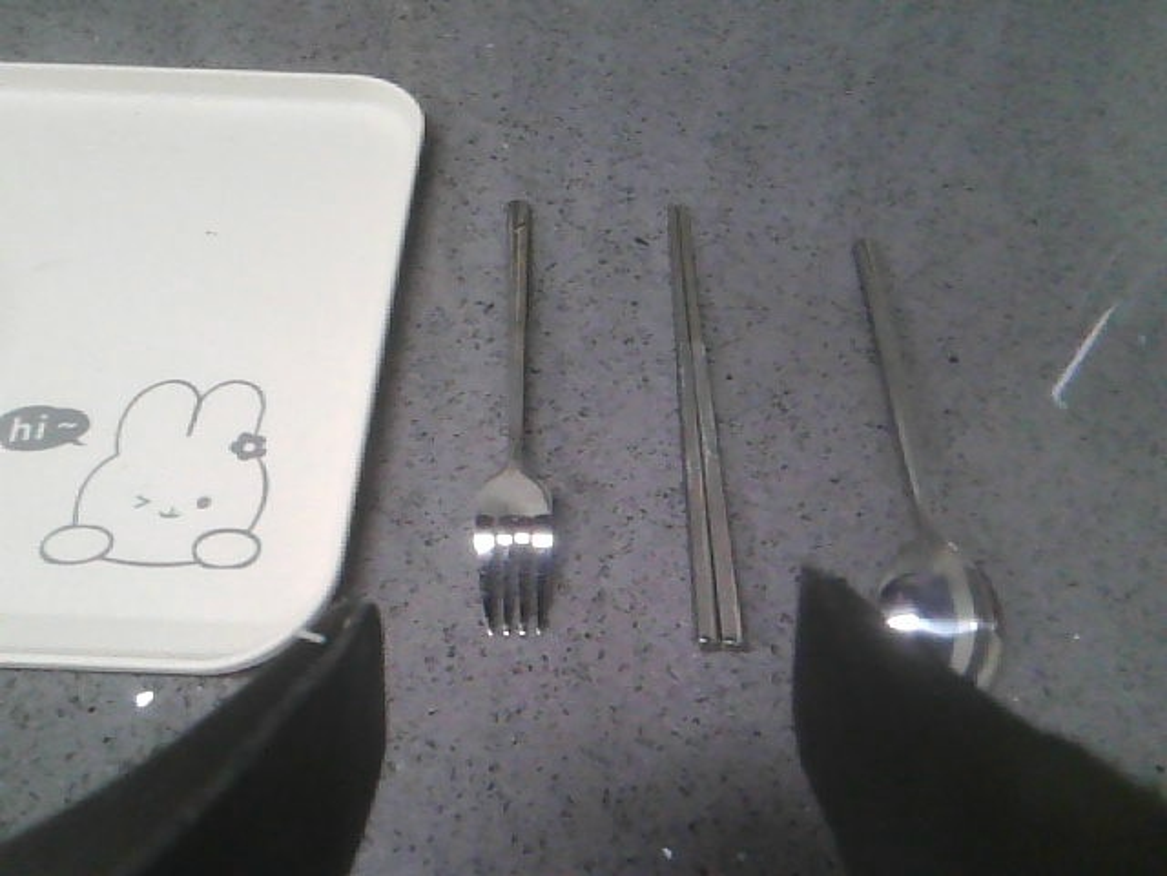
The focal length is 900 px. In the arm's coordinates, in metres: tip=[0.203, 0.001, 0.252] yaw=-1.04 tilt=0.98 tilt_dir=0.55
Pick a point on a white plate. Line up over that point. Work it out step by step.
White plate: pixel (205, 219)
Going straight down, the gripper lands at: (616, 866)
Offset right in the image ≈ -0.156 m
Offset up in the image ≈ 0.233 m
Image right, in the arm's axes = (cos(yaw), sin(yaw)) = (cos(-1.04), sin(-1.04)) = (0.506, -0.862)
Image up, in the arm's axes = (-sin(yaw), cos(yaw)) = (0.862, 0.506)
Move = offset right × image right + offset up × image up = -0.156 × (0.506, -0.862) + 0.233 × (0.862, 0.506) = (0.122, 0.252) m
New position = tip + move = (0.203, 0.001) + (0.122, 0.252) = (0.325, 0.253) m
Distance to move = √(0.122² + 0.252²) = 0.280 m
Already lined up (within 0.02 m)? 0.280 ≥ 0.02, so no
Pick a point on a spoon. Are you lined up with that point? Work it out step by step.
Spoon: pixel (938, 601)
Going straight down, the gripper lands at: (616, 866)
Offset right in the image ≈ 0.100 m
Offset up in the image ≈ 0.071 m
Image right, in the arm's axes = (cos(yaw), sin(yaw)) = (cos(-1.04), sin(-1.04)) = (0.506, -0.862)
Image up, in the arm's axes = (-sin(yaw), cos(yaw)) = (0.862, 0.506)
Move = offset right × image right + offset up × image up = 0.100 × (0.506, -0.862) + 0.071 × (0.862, 0.506) = (0.112, -0.050) m
New position = tip + move = (0.203, 0.001) + (0.112, -0.050) = (0.315, -0.049) m
Distance to move = √(0.112² + (-0.050)²) = 0.123 m
Lined up (within 0.02 m)? 0.123 ≥ 0.02, so no
